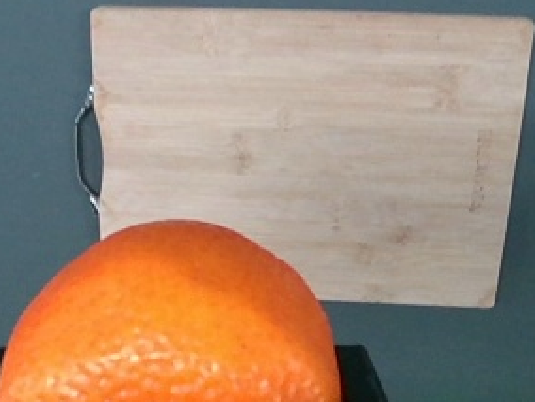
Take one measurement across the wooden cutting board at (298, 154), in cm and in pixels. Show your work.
True size: about 32.4 cm
Opposite edges: (103, 147), (515, 163)
Apparent size = sqrt((515 - 103)^2 + (163 - 147)^2) = 412 px
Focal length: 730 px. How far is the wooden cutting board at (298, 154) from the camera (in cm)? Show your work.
Depth = focal length * true size / apparent size = 730 * 32.4 / 412 = 57.4 cm
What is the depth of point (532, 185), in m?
0.579
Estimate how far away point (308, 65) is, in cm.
55.3
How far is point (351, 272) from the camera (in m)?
0.603
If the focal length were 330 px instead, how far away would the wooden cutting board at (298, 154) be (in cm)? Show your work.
Depth = focal length * true size / apparent size = 330 * 32.4 / 412 = 26.0 cm
